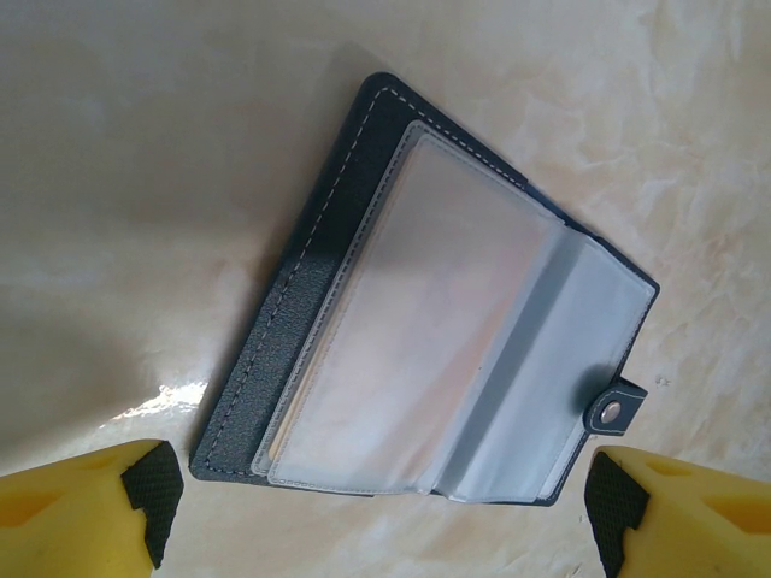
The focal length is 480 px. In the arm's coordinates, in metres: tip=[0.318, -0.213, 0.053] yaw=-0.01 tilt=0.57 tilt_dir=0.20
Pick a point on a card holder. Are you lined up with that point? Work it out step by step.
Card holder: pixel (290, 412)
Where the gripper would land: (315, 394)
Error right in the picture ≈ -0.007 m
Error up in the picture ≈ -0.003 m
Picture right, in the arm's axes = (cos(yaw), sin(yaw)) = (cos(-0.01), sin(-0.01)) = (1.000, -0.010)
Picture up, in the arm's axes = (-sin(yaw), cos(yaw)) = (0.010, 1.000)
Move = error right · picture right + error up · picture up = -0.007 · (1.000, -0.010) + (-0.003) · (0.010, 1.000) = (-0.007, -0.003) m
Goal = tip + move = (0.318, -0.213) + (-0.007, -0.003) = (0.311, -0.216) m
Length of the move = √((-0.007)² + (-0.003)²) = 0.008 m
Lined up (within 0.02 m)? 0.008 < 0.02, so yes
